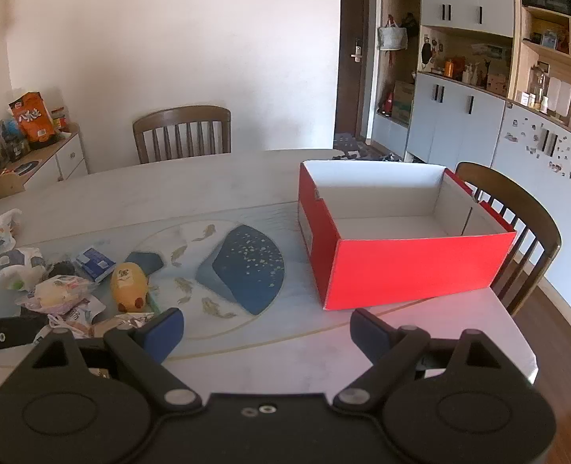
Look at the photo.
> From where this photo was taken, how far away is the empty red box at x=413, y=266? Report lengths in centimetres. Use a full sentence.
From the viewpoint of this photo, the empty red box at x=413, y=266 is 31.8 centimetres away.
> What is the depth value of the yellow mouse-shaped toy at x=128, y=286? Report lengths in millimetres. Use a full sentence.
Along the camera's viewing axis, the yellow mouse-shaped toy at x=128, y=286 is 308 millimetres out.
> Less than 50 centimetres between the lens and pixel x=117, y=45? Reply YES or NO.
NO
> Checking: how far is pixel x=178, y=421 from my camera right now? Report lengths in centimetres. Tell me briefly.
The z-distance from the camera to pixel x=178, y=421 is 4.6 centimetres.
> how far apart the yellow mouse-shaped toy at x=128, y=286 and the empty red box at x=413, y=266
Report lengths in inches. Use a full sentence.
A string stretched from the yellow mouse-shaped toy at x=128, y=286 to the empty red box at x=413, y=266 would measure 13.1 inches.
